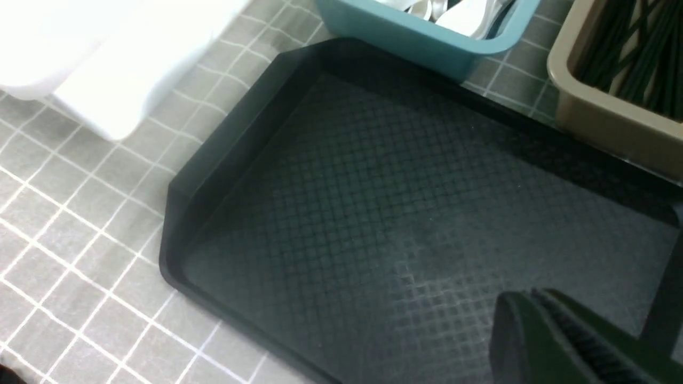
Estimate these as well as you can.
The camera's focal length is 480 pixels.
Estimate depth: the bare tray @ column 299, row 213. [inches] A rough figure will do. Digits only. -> 17
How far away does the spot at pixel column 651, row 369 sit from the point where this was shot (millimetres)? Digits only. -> 80
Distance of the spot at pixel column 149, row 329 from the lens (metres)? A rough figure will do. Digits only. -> 0.40
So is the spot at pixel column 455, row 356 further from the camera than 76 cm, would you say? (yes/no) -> no
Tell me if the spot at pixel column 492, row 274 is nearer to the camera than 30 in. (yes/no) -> yes
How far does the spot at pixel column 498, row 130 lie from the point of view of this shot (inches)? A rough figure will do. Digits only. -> 18
